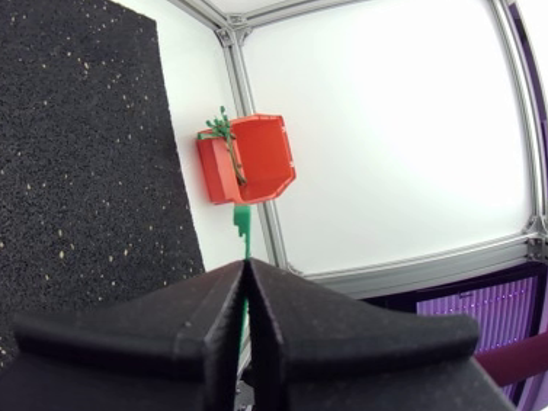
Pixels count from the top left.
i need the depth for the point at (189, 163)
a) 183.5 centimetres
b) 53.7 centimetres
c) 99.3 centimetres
b
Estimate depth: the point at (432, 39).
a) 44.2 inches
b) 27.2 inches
b
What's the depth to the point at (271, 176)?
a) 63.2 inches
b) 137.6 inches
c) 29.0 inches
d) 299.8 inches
c
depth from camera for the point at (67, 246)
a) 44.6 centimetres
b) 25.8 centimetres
b
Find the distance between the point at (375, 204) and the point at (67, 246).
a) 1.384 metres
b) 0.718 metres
b
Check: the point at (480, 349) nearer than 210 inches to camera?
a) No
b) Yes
b
